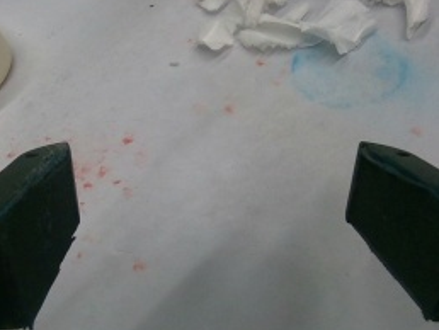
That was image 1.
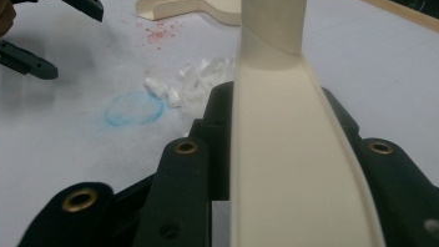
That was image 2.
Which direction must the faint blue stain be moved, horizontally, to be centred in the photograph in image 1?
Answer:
Left.
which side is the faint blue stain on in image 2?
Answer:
Left.
